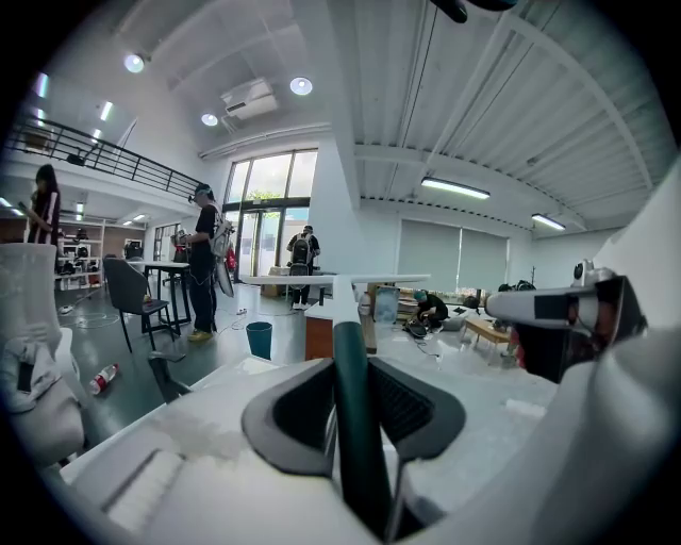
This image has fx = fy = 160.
Out of the surface at x=414, y=327 and the surface at x=383, y=288, the one further from the camera is the surface at x=383, y=288.
In camera coordinates, the surface at x=386, y=294 has a depth of 330 cm.
The distance from the camera to the surface at x=483, y=290 exceeds that to the surface at x=337, y=143 by 203 cm.
The surface at x=405, y=306 appears at a camera distance of 356 cm.
